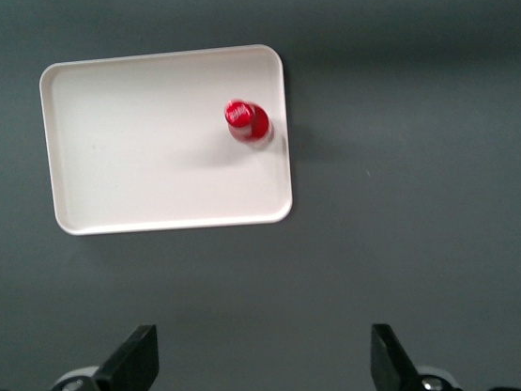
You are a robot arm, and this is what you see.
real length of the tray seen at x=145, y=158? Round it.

38 cm

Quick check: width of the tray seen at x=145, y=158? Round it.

27 cm

